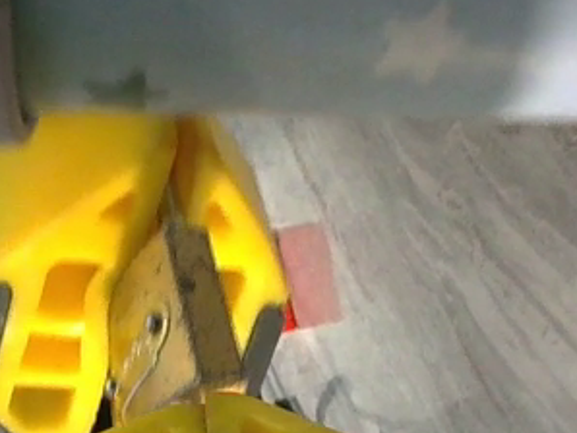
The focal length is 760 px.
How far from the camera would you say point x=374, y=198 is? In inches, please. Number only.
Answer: 10.0
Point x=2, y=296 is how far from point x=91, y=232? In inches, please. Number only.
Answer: 0.7
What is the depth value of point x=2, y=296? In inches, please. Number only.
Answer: 4.5
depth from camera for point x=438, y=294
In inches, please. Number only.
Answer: 8.5
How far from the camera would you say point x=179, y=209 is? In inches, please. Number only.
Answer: 4.7
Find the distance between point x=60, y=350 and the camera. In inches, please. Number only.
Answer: 4.9
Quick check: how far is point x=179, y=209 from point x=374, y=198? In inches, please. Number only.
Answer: 5.6
